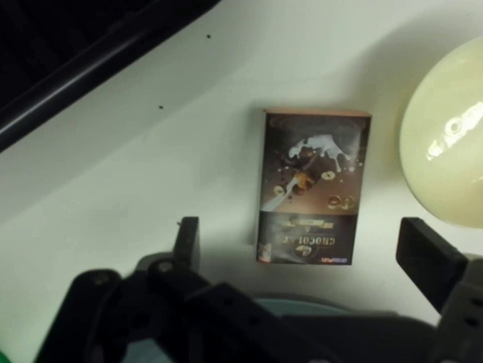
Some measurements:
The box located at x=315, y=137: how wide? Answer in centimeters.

4.5 centimeters

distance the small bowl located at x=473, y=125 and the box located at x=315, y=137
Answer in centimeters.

7.9 centimeters

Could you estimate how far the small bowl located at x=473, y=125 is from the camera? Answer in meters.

0.175 meters

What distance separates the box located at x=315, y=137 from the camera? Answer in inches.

6.4 inches

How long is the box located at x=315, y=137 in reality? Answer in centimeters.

7.2 centimeters

